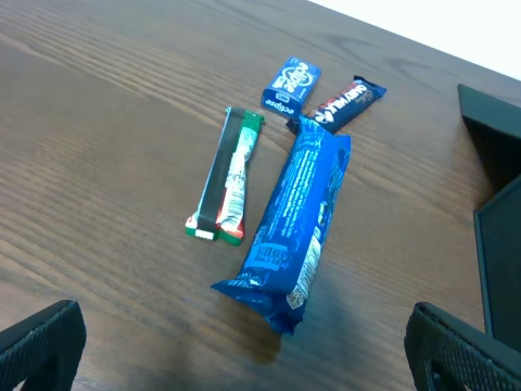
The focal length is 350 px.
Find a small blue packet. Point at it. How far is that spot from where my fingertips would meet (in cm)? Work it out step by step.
Where the fingertips would meet: at (239, 321), depth: about 9.5 cm
Small blue packet: at (287, 91), depth: about 33.6 cm
Ahead = object depth - fingertip depth = 33.6 - 9.5 = 24.1 cm
Right of the fingertips: about 4.3 cm
Down from the fingertips: about -13.3 cm
Distance = sqrt(ahead^2 + right^2 + down^2) = sqrt(24.1^2 + 4.3^2 + (-13.3)^2) = 27.9 cm
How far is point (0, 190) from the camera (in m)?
0.235
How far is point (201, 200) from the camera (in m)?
0.247
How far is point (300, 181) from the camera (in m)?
0.236
